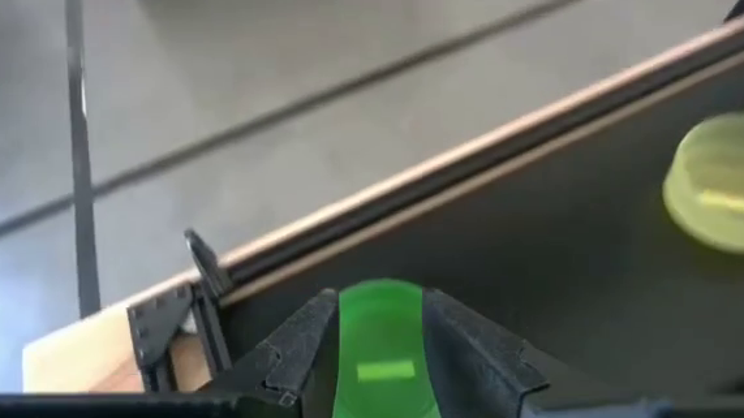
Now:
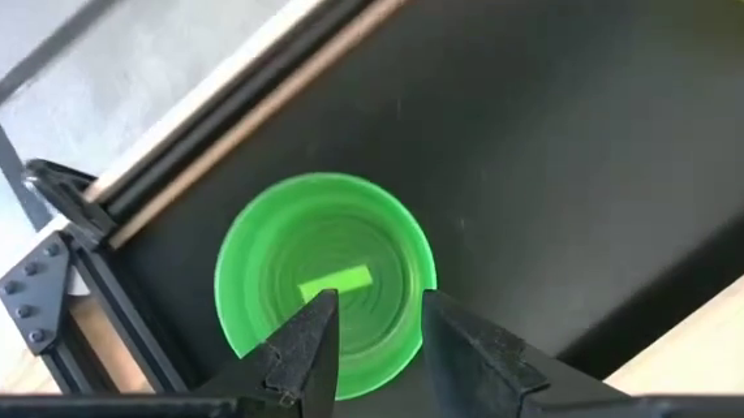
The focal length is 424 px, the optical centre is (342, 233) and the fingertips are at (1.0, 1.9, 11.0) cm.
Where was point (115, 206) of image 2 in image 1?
[238, 273]
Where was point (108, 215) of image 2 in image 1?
[230, 279]
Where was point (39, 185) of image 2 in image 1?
[193, 245]
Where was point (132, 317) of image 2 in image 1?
[223, 358]
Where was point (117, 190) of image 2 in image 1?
[245, 262]
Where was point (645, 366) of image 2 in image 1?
out of view
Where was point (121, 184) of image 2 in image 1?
[250, 258]
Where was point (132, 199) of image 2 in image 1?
[251, 272]
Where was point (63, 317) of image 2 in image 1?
[167, 346]
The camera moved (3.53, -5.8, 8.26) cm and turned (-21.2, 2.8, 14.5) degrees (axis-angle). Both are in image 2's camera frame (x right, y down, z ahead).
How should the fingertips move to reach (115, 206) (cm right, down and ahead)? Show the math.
In image 1: (238, 273)
Lens distortion: small
Corrected for the turn = (238, 273) rotated by (21.2, -2.8, -14.5) degrees = (207, 143)
Disparity in x = 207 - 115 = 92 px
Pixels from centre = 207 - 342 = -135 px
Depth = (focal length × move right - pixels from centre × move ahead) / disparity = (424 × 3.53 - (-135) × 8.26) / 92 = (1496.72 - (-1115.1)) / 92 = 2611.82 / 92 = 28.4 cm
Right of the camera = (x - centre x) × depth / focal length = (115 - 342) × 28.4 / 424 = -15.2 cm
Down from the camera = (y - centre y) × depth / focal length = (206 - 233) × 28.4 / 424 = -1.8 cm
Offset = (right, down, depth) - fingertips = (-15.2, -1.8, 28.4) - (1.0, 1.9, 11.0) = (-16.2, -3.7, 17.4) cm
Would closing now pinch that exact spot? no
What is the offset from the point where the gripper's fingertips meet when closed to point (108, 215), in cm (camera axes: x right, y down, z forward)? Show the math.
In image 1: (230, 279)
Lens distortion: small
Corrected for the turn = (230, 279) rotated by (21.2, -2.8, -14.5) degrees = (201, 151)
Disparity in x = 201 - 108 = 93 px
Pixels from centre = 201 - 342 = -141 px
Depth = (focal length × move right - pixels from centre × move ahead) / disparity = (424 × 3.53 - (-141) × 8.26) / 93 = (1496.72 - (-1164.66)) / 93 = 2661.38 / 93 = 28.6 cm
Right of the camera = (x - centre x) × depth / focal length = (108 - 342) × 28.6 / 424 = -15.8 cm
Down from the camera = (y - centre y) × depth / focal length = (215 - 233) × 28.6 / 424 = -1.2 cm
Offset = (right, down, depth) - fingertips = (-15.8, -1.2, 28.6) - (1.0, 1.9, 11.0) = (-16.8, -3.1, 17.6) cm
Would closing now pinch that exact spot? no
